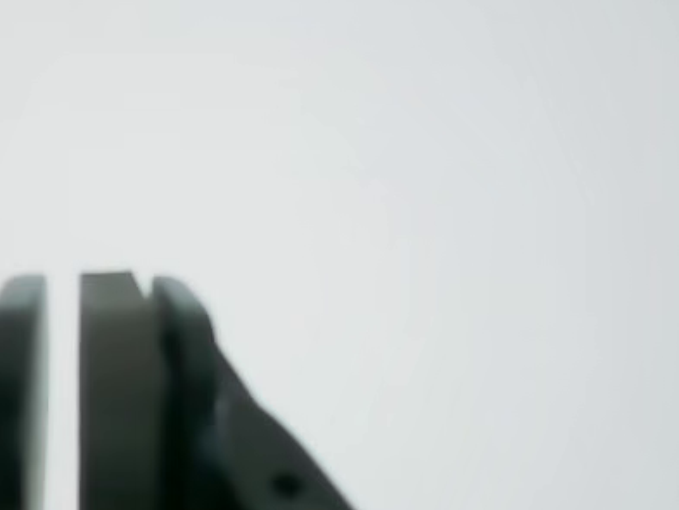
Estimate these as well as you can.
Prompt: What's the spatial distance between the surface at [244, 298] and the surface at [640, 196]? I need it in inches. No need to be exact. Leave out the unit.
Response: 3

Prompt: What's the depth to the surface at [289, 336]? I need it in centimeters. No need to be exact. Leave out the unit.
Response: 22

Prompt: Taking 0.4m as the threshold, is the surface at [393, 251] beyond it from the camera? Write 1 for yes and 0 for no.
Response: 0

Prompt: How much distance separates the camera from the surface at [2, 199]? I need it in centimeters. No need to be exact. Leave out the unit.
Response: 24

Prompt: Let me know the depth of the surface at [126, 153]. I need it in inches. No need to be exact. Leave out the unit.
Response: 10

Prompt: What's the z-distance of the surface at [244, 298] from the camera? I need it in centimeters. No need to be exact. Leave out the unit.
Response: 22

